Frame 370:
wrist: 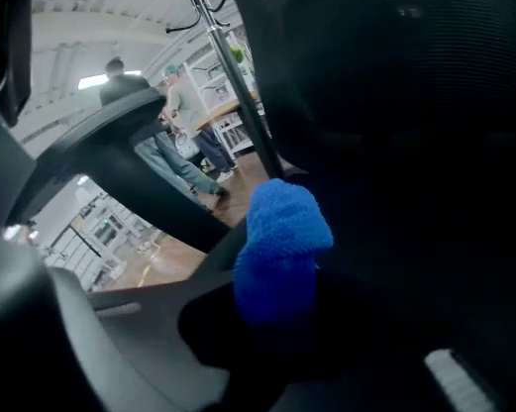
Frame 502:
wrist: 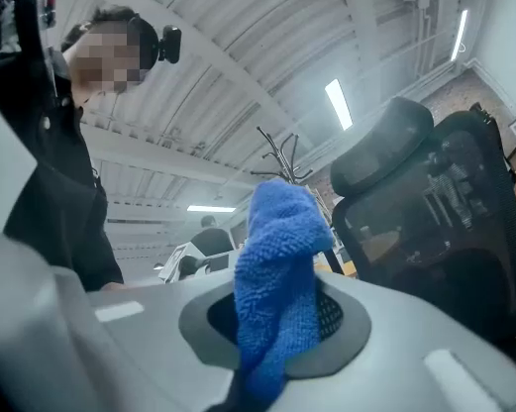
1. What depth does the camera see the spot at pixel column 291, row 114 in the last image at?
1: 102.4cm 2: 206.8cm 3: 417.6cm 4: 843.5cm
2
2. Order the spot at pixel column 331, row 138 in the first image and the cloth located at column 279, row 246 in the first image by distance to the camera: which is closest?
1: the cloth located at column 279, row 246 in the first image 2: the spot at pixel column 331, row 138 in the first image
1
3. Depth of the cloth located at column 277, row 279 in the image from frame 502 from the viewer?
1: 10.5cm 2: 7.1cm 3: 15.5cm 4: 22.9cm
2
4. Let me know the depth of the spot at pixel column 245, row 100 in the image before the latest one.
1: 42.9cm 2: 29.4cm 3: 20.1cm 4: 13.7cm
1
